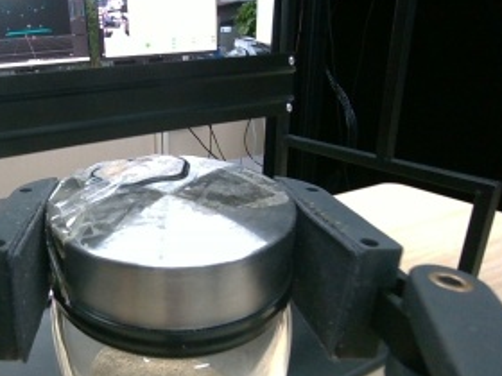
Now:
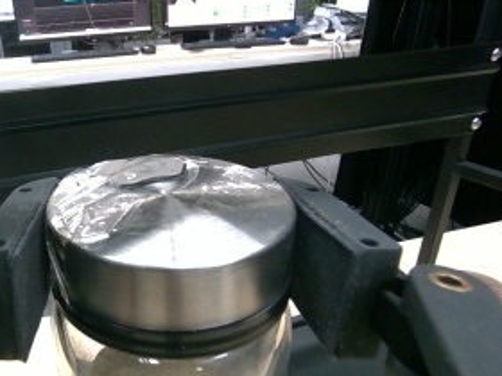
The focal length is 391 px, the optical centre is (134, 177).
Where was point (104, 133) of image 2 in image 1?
[25, 108]
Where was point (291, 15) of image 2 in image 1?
[214, 46]
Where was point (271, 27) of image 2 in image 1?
[198, 56]
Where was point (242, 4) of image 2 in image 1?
[171, 37]
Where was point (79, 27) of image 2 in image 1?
[22, 58]
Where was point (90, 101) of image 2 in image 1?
[14, 86]
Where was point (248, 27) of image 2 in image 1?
[177, 57]
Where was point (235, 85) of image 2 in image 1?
[113, 76]
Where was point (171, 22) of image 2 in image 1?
[107, 53]
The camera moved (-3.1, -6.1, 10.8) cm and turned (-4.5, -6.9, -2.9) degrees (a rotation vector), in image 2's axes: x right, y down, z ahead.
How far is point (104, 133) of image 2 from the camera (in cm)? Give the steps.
Match in image 1: (25, 108)
Lens distortion: small
With the camera's turn undone = (25, 108) rotated by (4.5, 6.9, 2.9) degrees = (77, 74)
Disparity in y = 74 - 133 = -59 px
Pixels from centre = 74 - 177 = -103 px
Depth = (focal length · move down - pixels from centre · move ahead) / disparity = (391 · (-6.1) - (-103) · 10.8) / (-59) = (-2385.1 - (-1112.4)) / (-59) = -1272.7 / (-59) = 21.6 cm
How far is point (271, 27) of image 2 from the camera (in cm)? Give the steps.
Match in image 1: (198, 56)
Lens distortion: small
With the camera's turn undone = (198, 56) rotated by (4.5, 6.9, 2.9) degrees = (257, 22)
Disparity in x = 257 - 271 = -14 px
Pixels from centre = 257 - 134 = 123 px
Depth = (focal length · move right - pixels from centre · move ahead) / disparity = (391 · (-3.1) - 123 · 10.8) / (-14) = (-1212.1 - 1328.4) / (-14) = -2540.5 / (-14) = 181.5 cm
